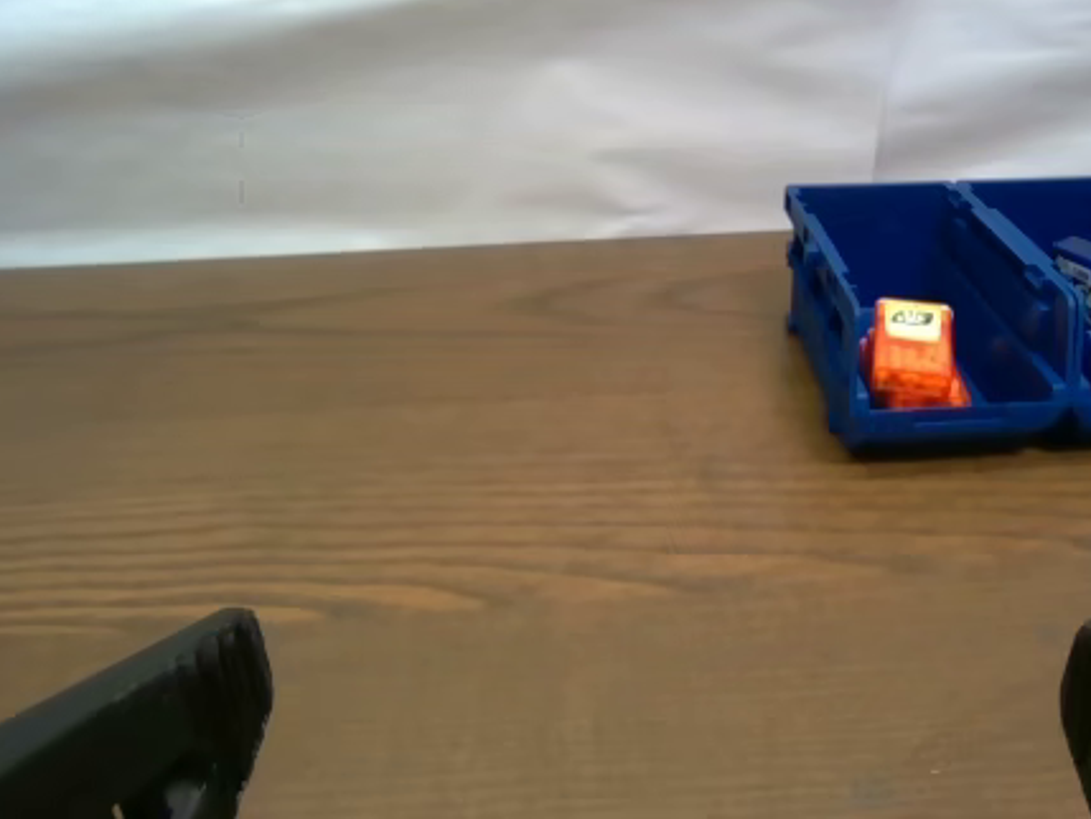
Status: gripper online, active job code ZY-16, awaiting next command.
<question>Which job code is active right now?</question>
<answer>The job code is ZY-16.</answer>
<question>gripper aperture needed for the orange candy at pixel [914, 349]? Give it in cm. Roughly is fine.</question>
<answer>My estimate is 4 cm.</answer>
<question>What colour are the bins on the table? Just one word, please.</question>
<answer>Blue</answer>
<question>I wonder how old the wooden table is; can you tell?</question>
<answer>I can't tell the table's age from a photo.</answer>
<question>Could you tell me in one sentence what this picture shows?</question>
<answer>A wooden table with two blue bins at the right, one holding something bright orange, in front of a pale wrinkled backdrop, with dark gripper fingers at the lower edges.</answer>
